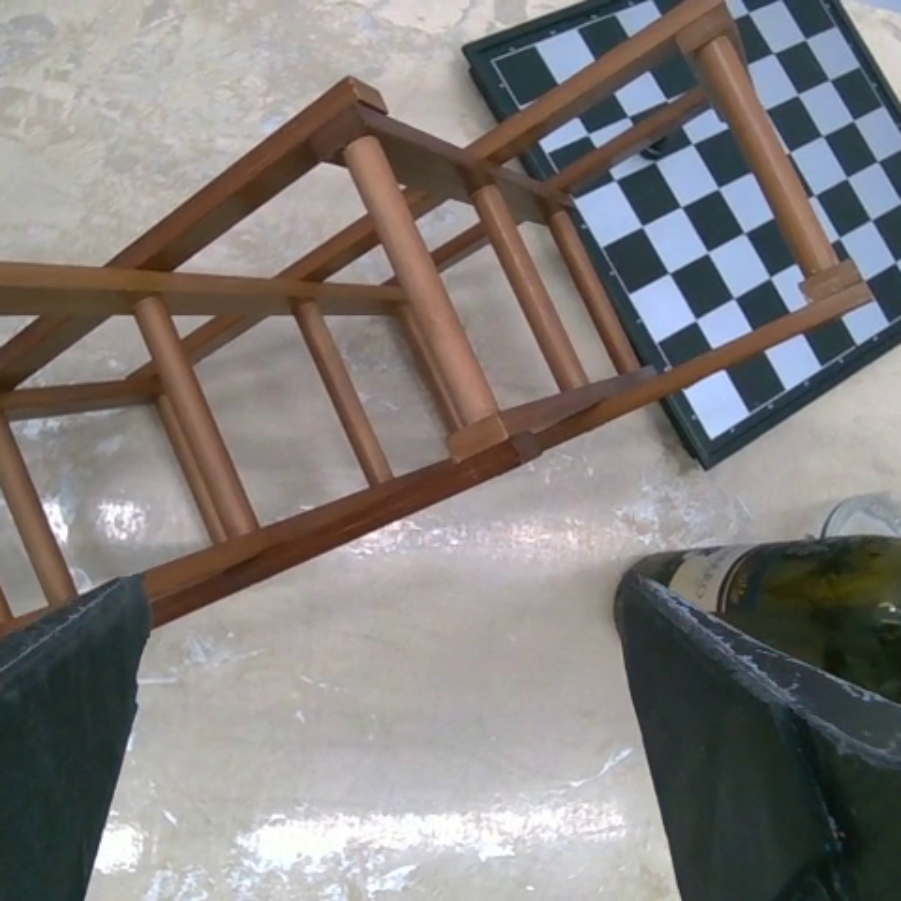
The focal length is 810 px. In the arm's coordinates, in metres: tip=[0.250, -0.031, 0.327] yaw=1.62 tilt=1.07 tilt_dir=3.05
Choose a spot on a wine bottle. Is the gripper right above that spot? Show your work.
Wine bottle: at (860, 601)
Where the gripper would land: (262, 618)
Error right in the image ≈ 0.224 m
Error up in the image ≈ 0.004 m
Image right, in the arm's axes = (cos(yaw), sin(yaw)) = (cos(1.62), sin(1.62)) = (-0.049, 0.999)
Image up, in the arm's axes = (-sin(yaw), cos(yaw)) = (-0.999, -0.049)
Move = error right × image right + error up × image up = 0.224 × (-0.049, 0.999) + 0.004 × (-0.999, -0.049) = (-0.015, 0.224) m
Target = tip + move = (0.250, -0.031) + (-0.015, 0.224) = (0.235, 0.193) m
Distance to move = √((-0.015)² + 0.224²) = 0.225 m
Lined up (within 0.02 m)? 0.225 ≥ 0.02, so no
